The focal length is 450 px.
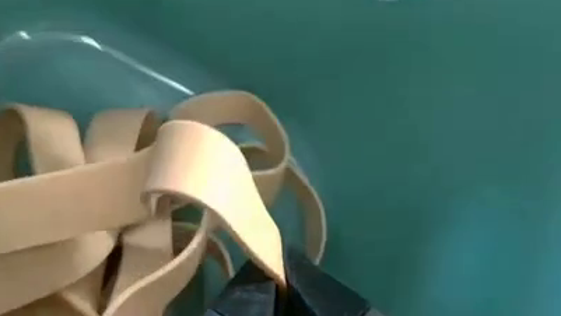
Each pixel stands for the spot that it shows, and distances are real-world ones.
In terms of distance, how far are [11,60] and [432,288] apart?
0.524 ft

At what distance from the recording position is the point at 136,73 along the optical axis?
17.1cm

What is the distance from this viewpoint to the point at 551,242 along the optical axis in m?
0.134

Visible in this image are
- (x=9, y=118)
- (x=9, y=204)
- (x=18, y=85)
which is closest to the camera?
(x=9, y=204)

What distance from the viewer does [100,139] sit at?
0.441 ft

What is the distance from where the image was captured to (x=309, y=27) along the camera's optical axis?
0.508 ft

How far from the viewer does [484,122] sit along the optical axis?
0.153 m

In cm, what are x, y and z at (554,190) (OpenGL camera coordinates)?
(7.9, -1.0, -14.0)

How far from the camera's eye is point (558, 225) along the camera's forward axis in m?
0.135

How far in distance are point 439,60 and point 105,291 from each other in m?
0.122

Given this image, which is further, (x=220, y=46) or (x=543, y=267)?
(x=220, y=46)

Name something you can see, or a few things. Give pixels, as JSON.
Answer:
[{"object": "tan band", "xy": [203, 165]}]

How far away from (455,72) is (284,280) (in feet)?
0.320

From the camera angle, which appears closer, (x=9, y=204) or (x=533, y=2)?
(x=9, y=204)

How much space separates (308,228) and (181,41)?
9.0 cm

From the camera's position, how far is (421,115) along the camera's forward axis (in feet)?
0.536

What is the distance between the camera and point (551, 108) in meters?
0.141

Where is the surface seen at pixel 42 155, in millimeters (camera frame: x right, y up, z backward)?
(-62, 1, -113)
